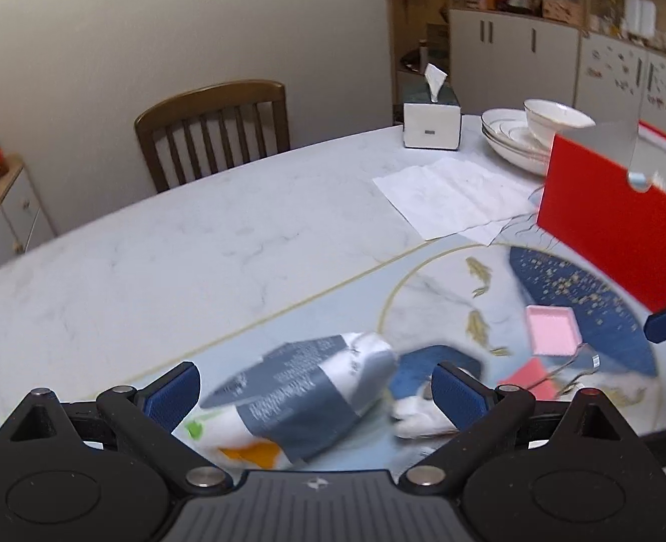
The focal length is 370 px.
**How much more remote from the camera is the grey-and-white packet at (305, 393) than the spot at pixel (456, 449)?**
3.9 in

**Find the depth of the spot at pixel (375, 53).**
47.0 in

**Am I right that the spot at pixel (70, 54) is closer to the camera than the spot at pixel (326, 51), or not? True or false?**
true

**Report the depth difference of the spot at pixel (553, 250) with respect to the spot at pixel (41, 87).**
-14.0 in

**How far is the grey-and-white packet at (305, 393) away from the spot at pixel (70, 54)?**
42.4 in

